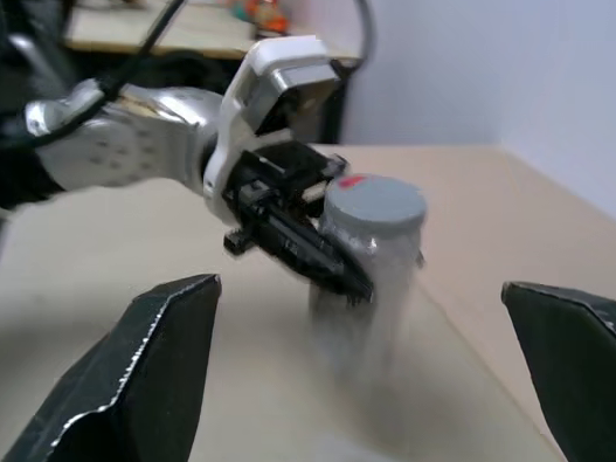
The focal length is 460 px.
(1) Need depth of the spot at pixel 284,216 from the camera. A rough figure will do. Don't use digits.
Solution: ten inches
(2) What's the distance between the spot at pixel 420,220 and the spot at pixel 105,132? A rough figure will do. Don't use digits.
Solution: eight inches
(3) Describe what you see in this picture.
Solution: A silver and black robot arm with a white bracket reaches its dark gripper around a clear container with a grey lid above a pale tabletop, while two dark gripper fingers frame the bottom corners of the view.
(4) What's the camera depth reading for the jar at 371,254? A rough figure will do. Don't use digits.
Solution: nine inches
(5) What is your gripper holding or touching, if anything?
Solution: Nothing is visible between the two dark fingers at the bottom edges of your view.
